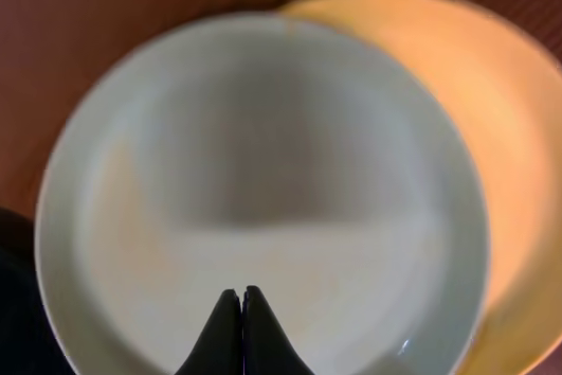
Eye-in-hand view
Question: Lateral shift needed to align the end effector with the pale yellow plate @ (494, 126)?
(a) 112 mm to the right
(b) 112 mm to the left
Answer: a

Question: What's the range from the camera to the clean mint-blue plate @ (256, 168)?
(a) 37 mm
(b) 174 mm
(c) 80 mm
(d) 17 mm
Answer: b

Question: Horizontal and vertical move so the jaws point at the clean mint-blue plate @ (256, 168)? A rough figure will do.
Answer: 12 mm to the right; 8 mm up

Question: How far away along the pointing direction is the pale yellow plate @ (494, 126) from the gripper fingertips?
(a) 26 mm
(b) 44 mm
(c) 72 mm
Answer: c

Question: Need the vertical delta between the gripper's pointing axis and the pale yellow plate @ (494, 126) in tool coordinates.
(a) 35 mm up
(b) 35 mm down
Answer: a

